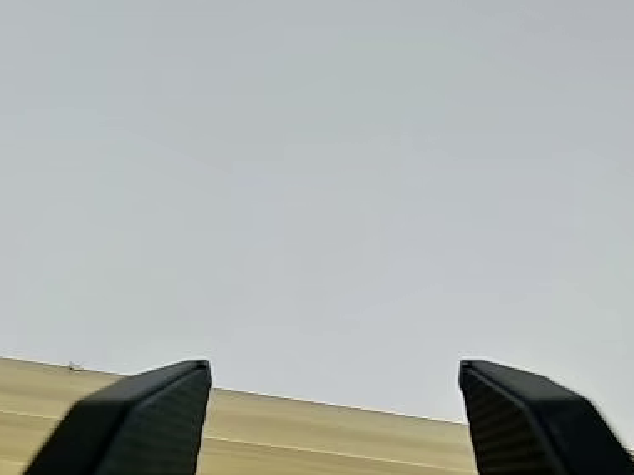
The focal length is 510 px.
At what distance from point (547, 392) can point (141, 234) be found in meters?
0.66

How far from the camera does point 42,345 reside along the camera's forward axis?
67.1cm

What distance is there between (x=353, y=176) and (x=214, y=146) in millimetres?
183

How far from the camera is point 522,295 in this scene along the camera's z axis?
27.62 inches

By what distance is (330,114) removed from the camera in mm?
699

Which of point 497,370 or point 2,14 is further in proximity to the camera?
point 2,14

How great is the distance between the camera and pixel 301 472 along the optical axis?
43.3 centimetres

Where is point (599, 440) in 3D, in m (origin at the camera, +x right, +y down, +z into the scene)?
(0.037, 0.026, 0.061)

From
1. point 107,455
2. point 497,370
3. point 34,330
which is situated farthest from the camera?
point 34,330

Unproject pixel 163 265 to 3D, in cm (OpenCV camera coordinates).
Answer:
(-20.2, 3.8, 68.1)

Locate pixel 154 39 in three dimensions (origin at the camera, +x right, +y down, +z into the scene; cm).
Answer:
(-19.8, -23.8, 68.7)

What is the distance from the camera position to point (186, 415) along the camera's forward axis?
88 millimetres

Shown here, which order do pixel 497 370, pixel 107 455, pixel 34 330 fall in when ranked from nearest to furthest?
pixel 107 455 < pixel 497 370 < pixel 34 330

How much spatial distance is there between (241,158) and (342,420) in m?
0.37

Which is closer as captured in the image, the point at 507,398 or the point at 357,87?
the point at 507,398

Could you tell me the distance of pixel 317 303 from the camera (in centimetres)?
69.1

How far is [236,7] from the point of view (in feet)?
2.29

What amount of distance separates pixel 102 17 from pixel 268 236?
325mm

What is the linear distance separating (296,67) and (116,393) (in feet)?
2.19

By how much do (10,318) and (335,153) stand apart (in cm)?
47.4

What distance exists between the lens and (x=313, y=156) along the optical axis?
2.281 feet

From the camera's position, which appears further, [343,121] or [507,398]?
[343,121]

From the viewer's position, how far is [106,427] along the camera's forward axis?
66 mm
